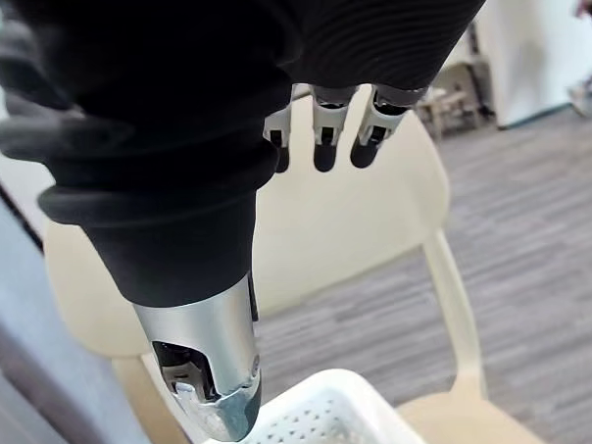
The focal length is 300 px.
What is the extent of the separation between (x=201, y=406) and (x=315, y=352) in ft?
3.149

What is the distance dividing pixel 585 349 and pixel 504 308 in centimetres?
20.9

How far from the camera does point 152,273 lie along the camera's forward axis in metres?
0.055

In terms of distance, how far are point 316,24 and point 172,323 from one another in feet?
0.218

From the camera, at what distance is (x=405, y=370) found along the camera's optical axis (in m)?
0.807

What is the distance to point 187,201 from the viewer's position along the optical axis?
4.9 cm

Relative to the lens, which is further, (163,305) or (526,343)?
(526,343)

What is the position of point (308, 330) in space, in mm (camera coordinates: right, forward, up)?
(45, 1032, -389)

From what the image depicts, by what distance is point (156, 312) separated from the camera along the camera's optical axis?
2.38 inches

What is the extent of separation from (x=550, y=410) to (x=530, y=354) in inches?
5.91

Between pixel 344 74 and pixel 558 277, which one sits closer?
pixel 344 74

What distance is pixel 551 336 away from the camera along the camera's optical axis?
71.0 centimetres

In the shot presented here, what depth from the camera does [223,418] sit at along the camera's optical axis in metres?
0.077

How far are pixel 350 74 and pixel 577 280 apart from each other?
111.2 centimetres

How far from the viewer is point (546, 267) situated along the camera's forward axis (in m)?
0.912

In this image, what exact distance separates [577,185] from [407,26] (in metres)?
1.566

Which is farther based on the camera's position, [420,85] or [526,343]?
[526,343]

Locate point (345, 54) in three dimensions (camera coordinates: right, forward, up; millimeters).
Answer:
(11, 68, 37)

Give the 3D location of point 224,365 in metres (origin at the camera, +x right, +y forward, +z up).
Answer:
(-0.017, 0.070, -0.035)

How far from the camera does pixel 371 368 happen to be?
0.844m

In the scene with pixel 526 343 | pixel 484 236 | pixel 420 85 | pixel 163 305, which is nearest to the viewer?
pixel 163 305

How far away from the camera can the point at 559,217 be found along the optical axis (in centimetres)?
106.5

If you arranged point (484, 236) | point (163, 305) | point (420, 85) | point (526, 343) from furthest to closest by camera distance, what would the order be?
1. point (484, 236)
2. point (526, 343)
3. point (420, 85)
4. point (163, 305)
